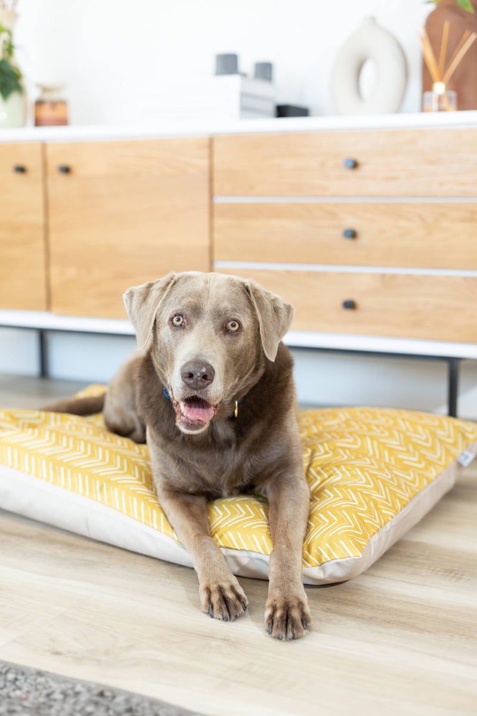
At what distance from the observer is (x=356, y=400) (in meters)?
3.51

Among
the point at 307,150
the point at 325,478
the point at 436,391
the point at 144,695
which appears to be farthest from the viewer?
the point at 436,391

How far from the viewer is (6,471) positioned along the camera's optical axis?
1.98 m

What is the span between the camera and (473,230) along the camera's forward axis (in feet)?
8.56

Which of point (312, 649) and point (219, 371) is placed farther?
point (219, 371)

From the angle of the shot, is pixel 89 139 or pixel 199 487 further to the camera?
pixel 89 139

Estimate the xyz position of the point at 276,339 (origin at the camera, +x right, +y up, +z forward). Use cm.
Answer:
(9, 4, 178)

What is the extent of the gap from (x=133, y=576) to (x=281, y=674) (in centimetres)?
52

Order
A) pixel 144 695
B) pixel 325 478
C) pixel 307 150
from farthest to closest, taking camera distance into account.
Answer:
1. pixel 307 150
2. pixel 325 478
3. pixel 144 695

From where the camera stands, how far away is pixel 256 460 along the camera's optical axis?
5.98 ft

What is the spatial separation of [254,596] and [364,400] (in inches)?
78.5

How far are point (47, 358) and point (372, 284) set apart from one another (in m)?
2.07

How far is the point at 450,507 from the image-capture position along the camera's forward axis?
219cm

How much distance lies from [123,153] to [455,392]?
1.66m

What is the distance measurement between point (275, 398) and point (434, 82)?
1786 mm

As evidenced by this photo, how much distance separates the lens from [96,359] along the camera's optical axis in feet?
13.1

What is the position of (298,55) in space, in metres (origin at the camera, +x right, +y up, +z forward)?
(0.28, 1.39, 3.42)

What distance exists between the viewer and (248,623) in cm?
147

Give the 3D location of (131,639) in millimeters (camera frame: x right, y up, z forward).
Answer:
(-203, -534, 1413)

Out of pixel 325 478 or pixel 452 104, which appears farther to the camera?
pixel 452 104

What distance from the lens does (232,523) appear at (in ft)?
5.69

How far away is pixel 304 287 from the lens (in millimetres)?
2895

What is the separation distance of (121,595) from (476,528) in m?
0.99
